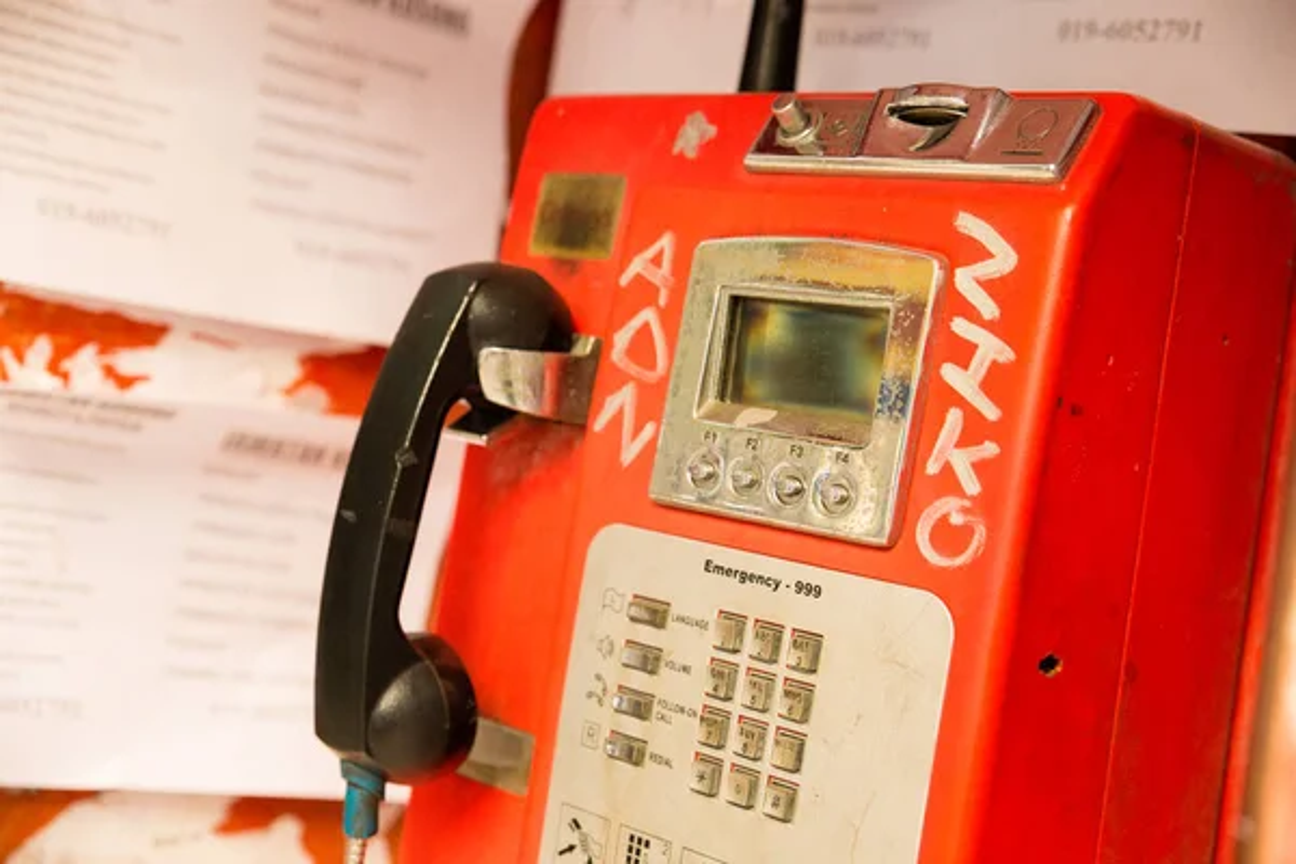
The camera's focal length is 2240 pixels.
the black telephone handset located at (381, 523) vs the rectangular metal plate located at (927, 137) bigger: the black telephone handset
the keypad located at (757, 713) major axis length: 8 cm
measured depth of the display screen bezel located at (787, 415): 93 cm
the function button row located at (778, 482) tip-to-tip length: 8 cm
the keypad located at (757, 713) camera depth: 90 cm
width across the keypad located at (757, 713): 4 cm
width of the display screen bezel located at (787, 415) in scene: 7 cm
